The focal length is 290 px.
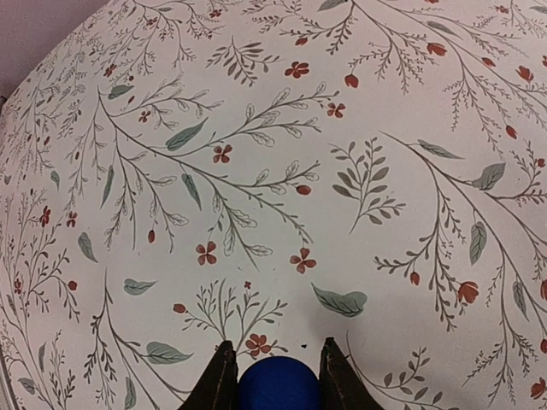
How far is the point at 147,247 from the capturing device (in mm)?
171

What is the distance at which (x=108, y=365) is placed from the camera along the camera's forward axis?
151mm

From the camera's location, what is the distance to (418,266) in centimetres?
13.1

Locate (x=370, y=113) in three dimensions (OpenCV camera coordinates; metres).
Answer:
(0.058, -0.055, 0.164)

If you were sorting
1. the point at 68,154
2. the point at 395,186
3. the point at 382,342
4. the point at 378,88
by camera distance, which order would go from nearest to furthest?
the point at 382,342 → the point at 395,186 → the point at 378,88 → the point at 68,154

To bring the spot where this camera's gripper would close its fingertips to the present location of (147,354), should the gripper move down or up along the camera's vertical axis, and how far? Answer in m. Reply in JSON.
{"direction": "down", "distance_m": 0.038}

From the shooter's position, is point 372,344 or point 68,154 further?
point 68,154

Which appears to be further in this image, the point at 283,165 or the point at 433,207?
the point at 283,165

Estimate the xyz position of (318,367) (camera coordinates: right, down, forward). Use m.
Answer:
(0.021, 0.080, 0.126)

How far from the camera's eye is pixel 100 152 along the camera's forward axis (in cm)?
21.2

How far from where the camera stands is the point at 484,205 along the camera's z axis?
0.13 metres

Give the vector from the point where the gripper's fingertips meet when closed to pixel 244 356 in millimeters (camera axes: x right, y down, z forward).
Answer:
(-17, 27, 43)

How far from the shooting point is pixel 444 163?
0.14 metres

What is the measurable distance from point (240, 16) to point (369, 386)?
292 millimetres

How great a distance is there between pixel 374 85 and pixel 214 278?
0.502 ft

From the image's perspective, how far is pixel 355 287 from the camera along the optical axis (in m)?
0.14

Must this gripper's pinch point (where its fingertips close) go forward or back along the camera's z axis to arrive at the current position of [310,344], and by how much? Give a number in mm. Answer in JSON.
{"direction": "forward", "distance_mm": 38}

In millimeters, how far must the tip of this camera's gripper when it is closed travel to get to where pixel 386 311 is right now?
63

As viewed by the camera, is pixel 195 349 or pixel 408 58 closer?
pixel 195 349

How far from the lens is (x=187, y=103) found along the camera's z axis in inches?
7.99

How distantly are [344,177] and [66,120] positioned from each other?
0.28 meters

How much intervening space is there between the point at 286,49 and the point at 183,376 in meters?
0.23

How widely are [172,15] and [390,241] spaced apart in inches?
12.13

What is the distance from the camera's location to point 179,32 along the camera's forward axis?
243 millimetres

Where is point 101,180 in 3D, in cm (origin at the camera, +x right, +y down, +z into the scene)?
(-13.6, -1.8, 20.1)

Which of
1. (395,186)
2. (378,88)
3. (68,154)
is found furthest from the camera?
(68,154)

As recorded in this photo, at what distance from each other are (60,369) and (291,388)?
199mm
